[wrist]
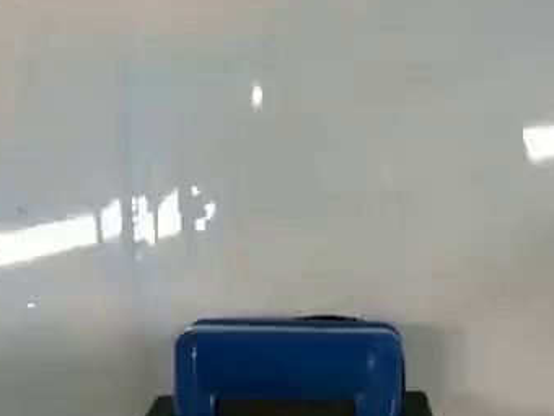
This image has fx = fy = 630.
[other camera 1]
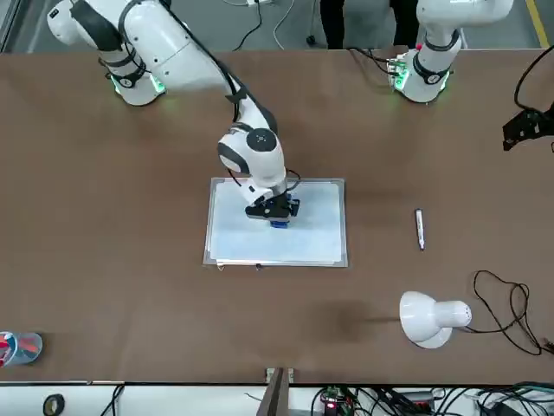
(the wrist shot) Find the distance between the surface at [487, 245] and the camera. 6.4 inches
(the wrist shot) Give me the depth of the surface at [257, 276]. 6.9 inches
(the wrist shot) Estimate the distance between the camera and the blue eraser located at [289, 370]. 5.2 inches
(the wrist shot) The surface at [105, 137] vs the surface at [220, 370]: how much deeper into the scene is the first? 2.2 inches
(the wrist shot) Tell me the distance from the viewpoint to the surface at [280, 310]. 6.8 inches
